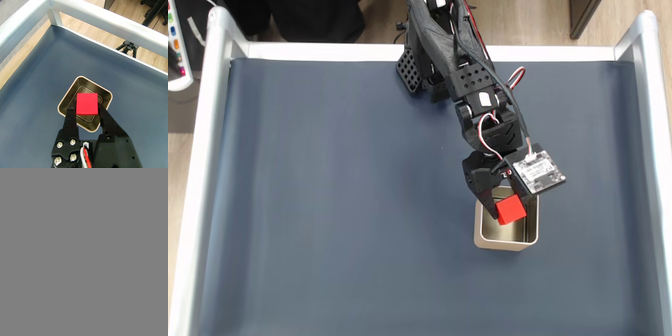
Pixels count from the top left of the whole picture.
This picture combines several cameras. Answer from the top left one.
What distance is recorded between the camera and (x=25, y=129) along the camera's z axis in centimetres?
22.5

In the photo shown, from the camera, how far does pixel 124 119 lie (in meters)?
0.226

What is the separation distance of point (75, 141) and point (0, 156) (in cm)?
25.0

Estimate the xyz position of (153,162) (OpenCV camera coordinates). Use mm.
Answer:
(163, 187, 189)

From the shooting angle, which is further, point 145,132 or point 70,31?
point 70,31

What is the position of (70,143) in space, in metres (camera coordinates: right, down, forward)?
(-0.012, 0.053, 0.079)

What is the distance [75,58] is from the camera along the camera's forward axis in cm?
27.5

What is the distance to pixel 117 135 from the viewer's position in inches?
3.12

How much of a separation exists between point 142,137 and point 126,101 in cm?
9.7

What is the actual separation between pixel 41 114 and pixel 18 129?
2.44 inches

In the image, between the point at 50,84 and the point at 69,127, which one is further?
the point at 50,84

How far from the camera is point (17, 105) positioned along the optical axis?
240 mm

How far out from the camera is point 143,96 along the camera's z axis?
0.788 feet

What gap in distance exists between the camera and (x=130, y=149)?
6.7 centimetres

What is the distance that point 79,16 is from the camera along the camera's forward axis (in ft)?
0.733

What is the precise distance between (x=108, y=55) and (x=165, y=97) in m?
0.212
